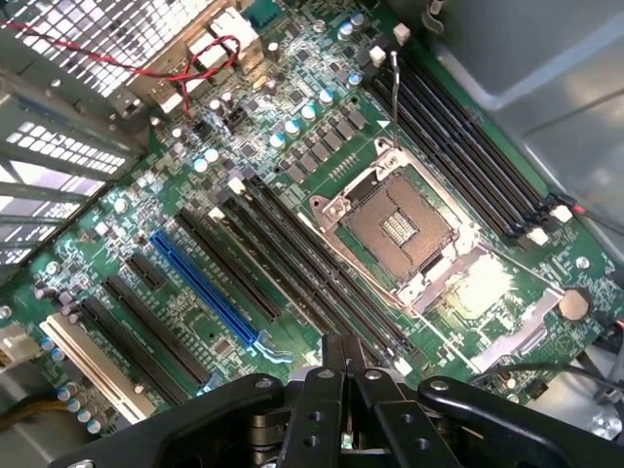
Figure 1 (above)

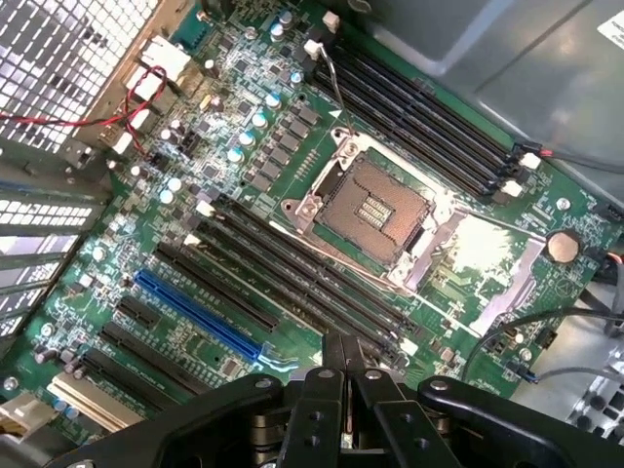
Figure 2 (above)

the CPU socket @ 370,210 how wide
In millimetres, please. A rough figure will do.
~87 millimetres.
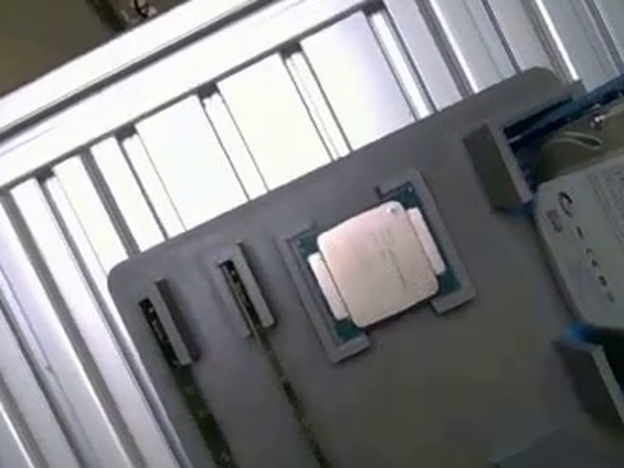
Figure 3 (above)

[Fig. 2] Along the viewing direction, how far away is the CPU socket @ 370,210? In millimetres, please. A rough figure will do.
~245 millimetres.
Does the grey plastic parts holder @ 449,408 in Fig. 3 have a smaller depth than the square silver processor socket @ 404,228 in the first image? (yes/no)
No.
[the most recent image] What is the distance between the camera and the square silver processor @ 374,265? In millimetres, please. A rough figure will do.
~297 millimetres.
